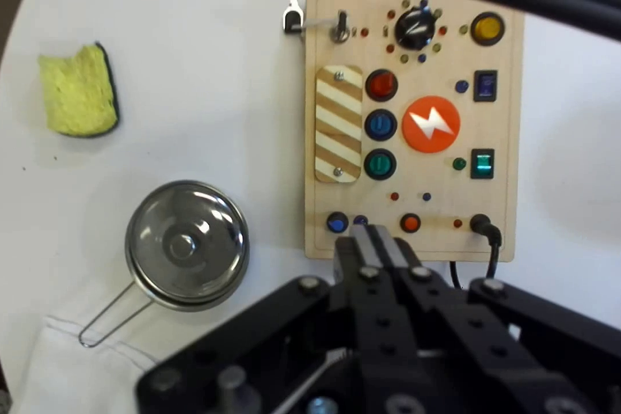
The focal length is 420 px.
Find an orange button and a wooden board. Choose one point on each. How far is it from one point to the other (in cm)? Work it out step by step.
Orange button: at (410, 223), depth ~ 30.5 cm
Wooden board: at (406, 164), depth ~ 30.4 cm
Offset across the image ~ 4.2 cm
Depth offset = 30.5 - 30.4 = 0.1 cm
Distance = sqrt(offset across the image**2 + depth offset**2) = sqrt(4.2**2 + 0.1**2) = 4.2 cm
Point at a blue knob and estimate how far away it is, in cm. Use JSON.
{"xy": [338, 223], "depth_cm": 29.6}
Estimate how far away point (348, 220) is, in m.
0.312
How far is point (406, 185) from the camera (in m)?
0.305
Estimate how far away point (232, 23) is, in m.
0.340
